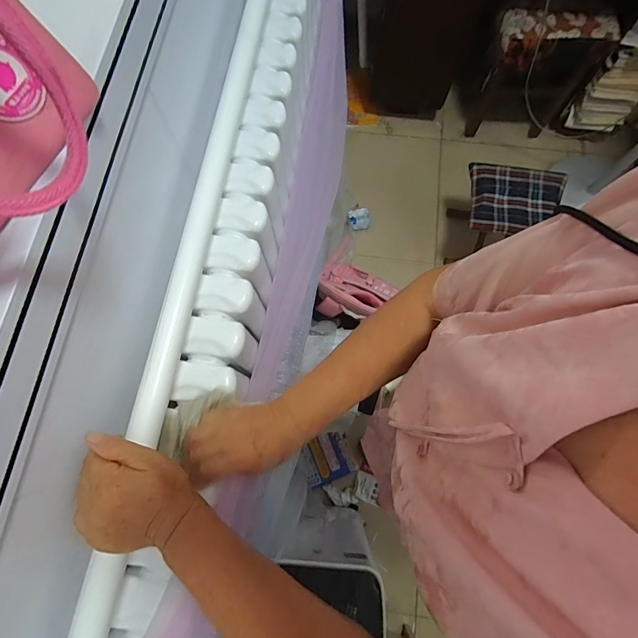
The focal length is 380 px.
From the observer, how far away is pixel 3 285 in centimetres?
26.8

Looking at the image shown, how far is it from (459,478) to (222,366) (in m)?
0.311

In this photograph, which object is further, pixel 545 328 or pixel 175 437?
pixel 175 437

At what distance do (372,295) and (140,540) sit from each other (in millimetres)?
884

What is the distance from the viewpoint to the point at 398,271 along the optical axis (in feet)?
4.922

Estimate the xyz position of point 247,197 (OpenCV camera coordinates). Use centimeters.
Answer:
(-10.1, -17.3, 53.8)

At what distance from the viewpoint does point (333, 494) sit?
1.268 m

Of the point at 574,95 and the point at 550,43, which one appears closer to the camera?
the point at 550,43

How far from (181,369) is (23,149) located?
0.278 meters

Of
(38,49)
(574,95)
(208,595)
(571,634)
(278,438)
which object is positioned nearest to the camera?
(571,634)

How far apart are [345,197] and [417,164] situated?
0.379 meters

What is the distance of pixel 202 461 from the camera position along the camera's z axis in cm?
38.3

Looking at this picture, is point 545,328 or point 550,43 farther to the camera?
point 550,43

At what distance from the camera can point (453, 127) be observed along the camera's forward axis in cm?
165.7

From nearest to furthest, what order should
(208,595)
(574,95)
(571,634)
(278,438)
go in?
(571,634)
(208,595)
(278,438)
(574,95)

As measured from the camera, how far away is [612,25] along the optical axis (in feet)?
4.099

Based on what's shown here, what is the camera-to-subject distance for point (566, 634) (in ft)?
0.589

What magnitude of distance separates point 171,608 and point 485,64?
1.753m

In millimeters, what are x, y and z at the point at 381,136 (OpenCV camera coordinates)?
(281, -824, 1701)

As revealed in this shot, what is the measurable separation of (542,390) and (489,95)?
66.39 inches

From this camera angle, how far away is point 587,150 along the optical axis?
1667 millimetres

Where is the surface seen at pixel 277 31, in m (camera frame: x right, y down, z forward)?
(-0.068, -0.474, 0.624)

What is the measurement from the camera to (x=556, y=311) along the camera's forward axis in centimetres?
22.2
